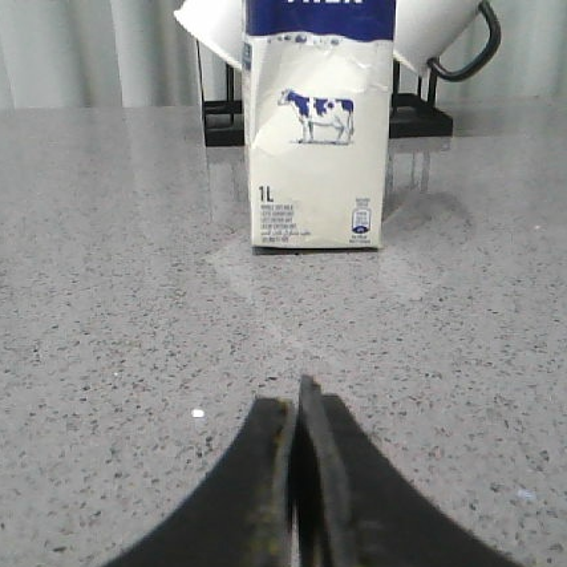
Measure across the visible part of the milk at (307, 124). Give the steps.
Real span ~ 7.2 cm
Edge pixels: (246, 124), (388, 124)
Apparent span = 388 - 246 = 142 px
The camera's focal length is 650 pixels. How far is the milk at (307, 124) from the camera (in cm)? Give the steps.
Distance = focal length * real span / apparent span = 650 * 7.2 / 142 = 33.0 cm
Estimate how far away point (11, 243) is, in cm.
38.4
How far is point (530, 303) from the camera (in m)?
0.31
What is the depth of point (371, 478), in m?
0.09
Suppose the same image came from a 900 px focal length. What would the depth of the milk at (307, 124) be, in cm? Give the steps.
Distance = focal length * real span / apparent span = 900 * 7.2 / 142 = 45.6 cm
